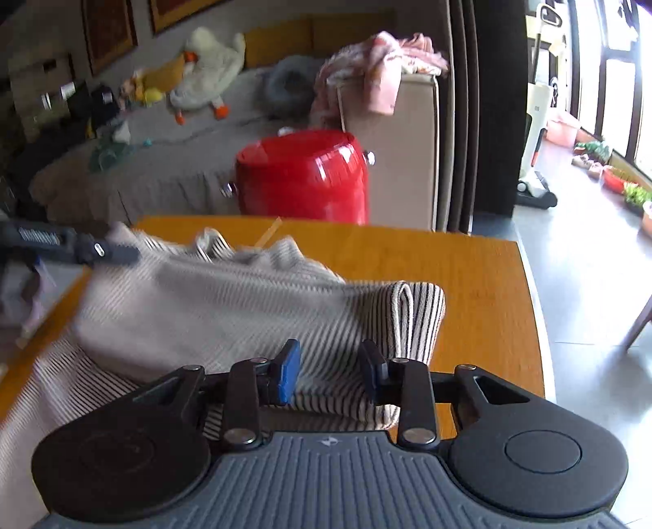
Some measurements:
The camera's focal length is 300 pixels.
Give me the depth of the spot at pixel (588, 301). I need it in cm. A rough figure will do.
About 82 cm.
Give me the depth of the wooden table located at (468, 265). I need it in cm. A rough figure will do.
About 26 cm.
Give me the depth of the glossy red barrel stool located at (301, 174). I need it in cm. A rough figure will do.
About 47 cm.
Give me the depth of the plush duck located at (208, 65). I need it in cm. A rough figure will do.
About 127 cm.
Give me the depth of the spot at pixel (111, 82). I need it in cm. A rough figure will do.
About 158 cm.
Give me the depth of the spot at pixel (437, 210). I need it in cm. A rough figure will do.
About 89 cm.
